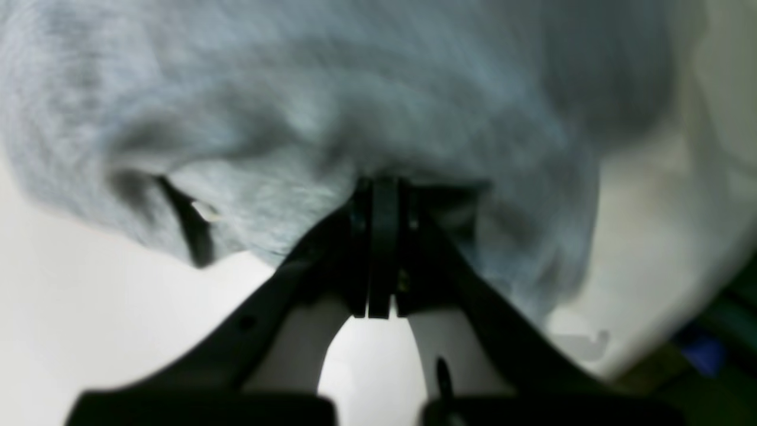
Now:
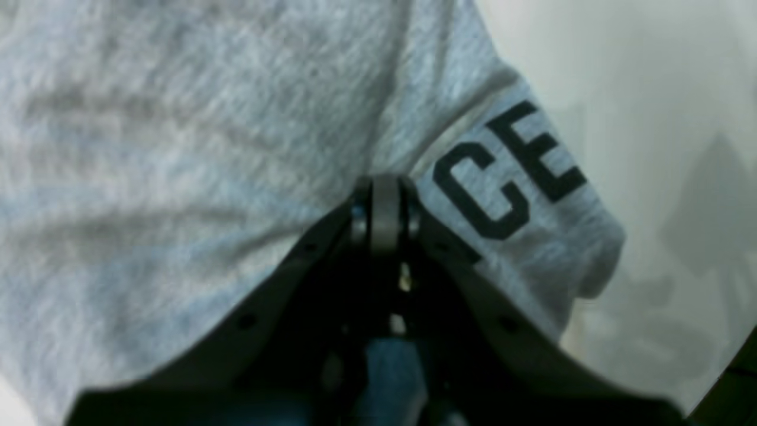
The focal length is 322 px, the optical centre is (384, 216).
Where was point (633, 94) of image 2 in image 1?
out of view
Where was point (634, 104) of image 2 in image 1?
out of view
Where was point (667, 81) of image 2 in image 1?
out of view
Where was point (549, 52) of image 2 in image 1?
out of view
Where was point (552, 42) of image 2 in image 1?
out of view
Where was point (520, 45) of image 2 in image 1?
out of view
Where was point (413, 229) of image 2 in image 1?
on the gripper
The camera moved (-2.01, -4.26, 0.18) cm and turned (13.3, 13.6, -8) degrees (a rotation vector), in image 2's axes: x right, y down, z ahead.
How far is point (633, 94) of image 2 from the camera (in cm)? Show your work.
In image 1: out of view, so can't triangulate
Depth by eye ≈ 14.1 cm
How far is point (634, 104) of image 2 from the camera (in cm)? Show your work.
In image 1: out of view, so can't triangulate
Depth by eye ≈ 14.2 cm
